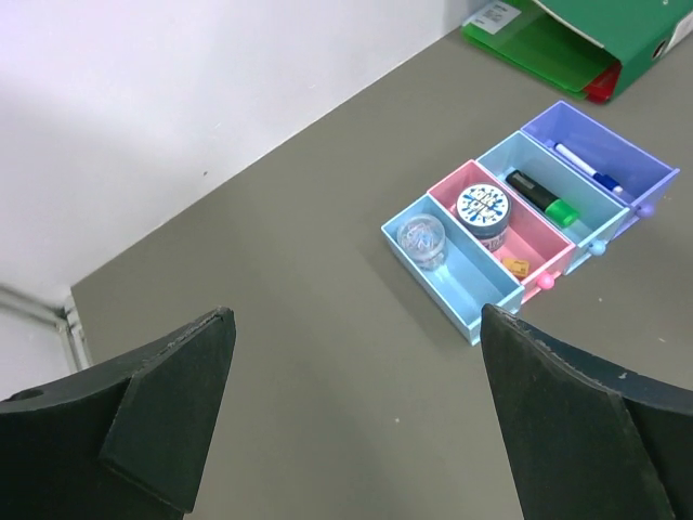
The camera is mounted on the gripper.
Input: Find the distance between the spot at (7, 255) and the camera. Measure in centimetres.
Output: 59.4 cm.
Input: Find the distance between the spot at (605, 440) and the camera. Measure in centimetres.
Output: 7.2 cm.
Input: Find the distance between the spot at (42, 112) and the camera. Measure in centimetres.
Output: 49.5 cm.
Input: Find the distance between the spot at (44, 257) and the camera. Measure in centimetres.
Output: 62.9 cm.
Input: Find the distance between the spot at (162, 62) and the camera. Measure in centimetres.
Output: 53.1 cm.
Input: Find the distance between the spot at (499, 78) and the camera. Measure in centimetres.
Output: 68.2 cm.
